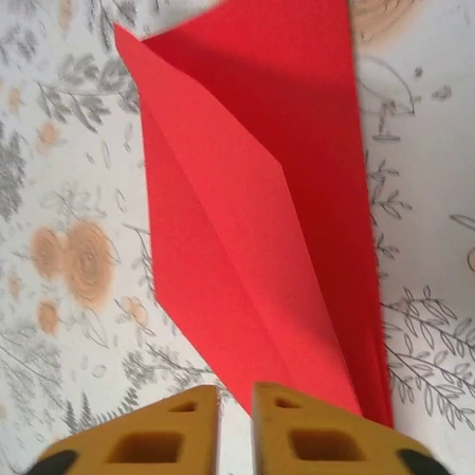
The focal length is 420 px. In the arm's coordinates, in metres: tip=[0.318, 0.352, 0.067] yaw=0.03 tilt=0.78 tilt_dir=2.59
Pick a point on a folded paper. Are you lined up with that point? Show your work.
Folded paper: pixel (254, 212)
Going straight down, the gripper lands at: (328, 356)
Error right in the picture ≈ -0.022 m
Error up in the picture ≈ 0.045 m
Picture right, in the arm's axes = (cos(yaw), sin(yaw)) = (cos(0.03), sin(0.03)) = (1.000, 0.030)
Picture up, in the arm's axes = (-sin(yaw), cos(yaw)) = (-0.030, 1.000)
Move = error right × picture right + error up × picture up = -0.022 × (1.000, 0.030) + 0.045 × (-0.030, 1.000) = (-0.023, 0.044) m
New position = tip + move = (0.318, 0.352) + (-0.023, 0.044) = (0.295, 0.396) m
Distance to move = √((-0.023)² + 0.044²) = 0.050 m
Lined up (within 0.02 m)? 0.050 ≥ 0.02, so no
